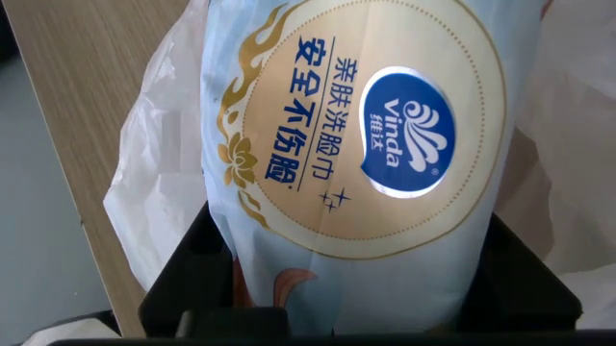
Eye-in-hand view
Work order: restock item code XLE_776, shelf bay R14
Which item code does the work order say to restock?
XLE_776
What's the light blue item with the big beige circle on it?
It's a plastic-wrapped pack of face-cleansing towels.
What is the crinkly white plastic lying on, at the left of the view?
It's lying on a brown wood-look surface.
The point at column 472, row 33 from the point at column 91, row 137, distance? (Unit: inches)
11 in
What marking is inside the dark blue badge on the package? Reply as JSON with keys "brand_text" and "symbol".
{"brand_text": "Vinda 维达", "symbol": "white fan-like swirl"}
Which sits closer to the camera, the pack @ column 356, row 144 or the point at column 156, row 35, in this frame?
the pack @ column 356, row 144
